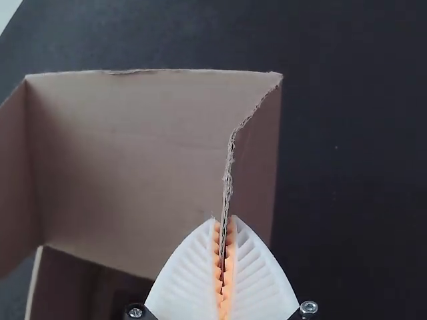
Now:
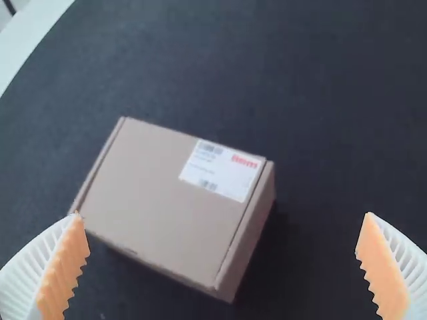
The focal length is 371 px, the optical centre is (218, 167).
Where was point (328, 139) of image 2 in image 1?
[352, 202]
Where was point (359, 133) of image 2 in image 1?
[394, 182]
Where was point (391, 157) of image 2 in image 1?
out of view
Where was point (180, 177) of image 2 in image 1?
out of view
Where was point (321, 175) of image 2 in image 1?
[349, 261]
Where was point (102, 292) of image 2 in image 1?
out of view
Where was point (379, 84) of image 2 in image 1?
[408, 94]
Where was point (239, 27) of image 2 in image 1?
[196, 37]
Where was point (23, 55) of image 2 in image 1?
out of view
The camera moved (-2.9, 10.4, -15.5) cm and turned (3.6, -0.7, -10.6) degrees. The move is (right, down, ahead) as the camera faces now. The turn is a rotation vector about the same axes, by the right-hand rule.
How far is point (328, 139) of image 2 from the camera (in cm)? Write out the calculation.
Same point in image 1: (352, 202)
Lens distortion: too large to triangulate
Depth ≈ 44.2 cm
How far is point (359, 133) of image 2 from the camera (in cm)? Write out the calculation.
Same point in image 1: (394, 182)
Lens distortion: too large to triangulate
Depth ≈ 43.9 cm
